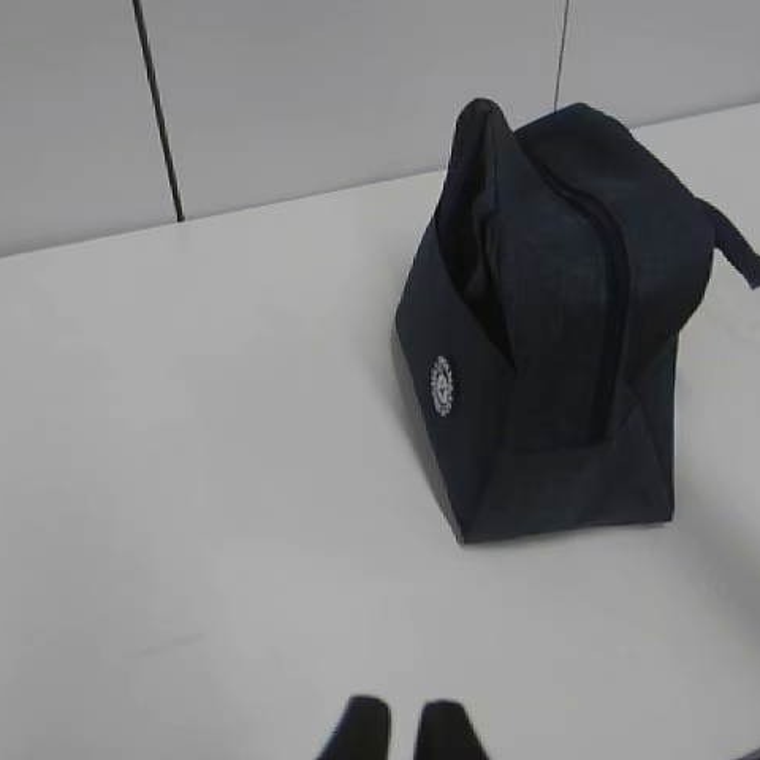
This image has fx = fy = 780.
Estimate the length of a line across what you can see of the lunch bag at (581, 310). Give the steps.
Physical span ≈ 20.3 cm
Edge pixels: (508, 540), (636, 140)
Span in the image = √((636 - 508)² + (540 - 140)²) = 420 px
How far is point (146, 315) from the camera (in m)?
0.55
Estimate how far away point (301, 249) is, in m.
0.60
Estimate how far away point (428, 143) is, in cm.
68.3
